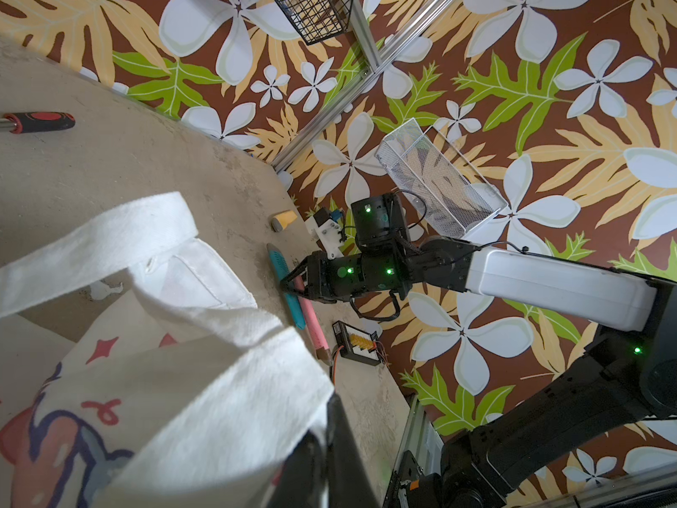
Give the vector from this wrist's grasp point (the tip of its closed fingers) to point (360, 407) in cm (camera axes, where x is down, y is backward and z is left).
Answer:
(20.7, -41.9, -4.3)

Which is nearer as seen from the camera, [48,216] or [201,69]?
[48,216]

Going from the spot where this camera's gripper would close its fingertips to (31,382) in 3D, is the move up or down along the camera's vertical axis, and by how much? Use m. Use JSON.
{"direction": "down", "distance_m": 0.035}

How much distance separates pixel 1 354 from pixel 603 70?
3.178 ft

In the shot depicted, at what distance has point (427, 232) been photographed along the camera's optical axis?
735mm

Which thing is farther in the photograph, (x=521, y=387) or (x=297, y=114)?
(x=297, y=114)

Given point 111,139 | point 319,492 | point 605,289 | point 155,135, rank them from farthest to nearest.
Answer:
1. point 155,135
2. point 111,139
3. point 605,289
4. point 319,492

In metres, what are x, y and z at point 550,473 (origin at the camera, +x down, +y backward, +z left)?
(0.446, -0.645, -0.458)

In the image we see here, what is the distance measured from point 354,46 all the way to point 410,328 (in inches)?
26.79

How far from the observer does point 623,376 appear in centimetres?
31.6

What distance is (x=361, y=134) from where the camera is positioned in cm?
81.0

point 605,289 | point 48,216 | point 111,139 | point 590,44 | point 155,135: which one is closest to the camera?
point 48,216

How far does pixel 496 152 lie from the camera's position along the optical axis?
0.68 metres

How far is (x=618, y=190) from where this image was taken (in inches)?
23.33

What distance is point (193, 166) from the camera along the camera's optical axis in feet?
1.62

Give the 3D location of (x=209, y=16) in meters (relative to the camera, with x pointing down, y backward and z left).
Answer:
(-0.374, -0.463, 0.218)

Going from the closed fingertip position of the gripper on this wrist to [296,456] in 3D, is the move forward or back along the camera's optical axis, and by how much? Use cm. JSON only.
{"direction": "back", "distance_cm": 2.8}

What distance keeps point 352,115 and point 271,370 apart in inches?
33.35

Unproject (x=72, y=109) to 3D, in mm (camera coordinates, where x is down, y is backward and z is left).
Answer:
(-176, -348, 344)

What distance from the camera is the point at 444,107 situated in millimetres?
722

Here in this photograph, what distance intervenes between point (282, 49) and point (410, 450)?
2.652 ft

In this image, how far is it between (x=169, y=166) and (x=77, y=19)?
20.7 cm

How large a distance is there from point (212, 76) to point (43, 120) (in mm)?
335

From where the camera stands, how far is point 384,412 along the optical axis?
1.895 ft

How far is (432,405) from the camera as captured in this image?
0.74 metres

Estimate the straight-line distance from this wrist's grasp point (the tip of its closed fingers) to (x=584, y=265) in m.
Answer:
0.36
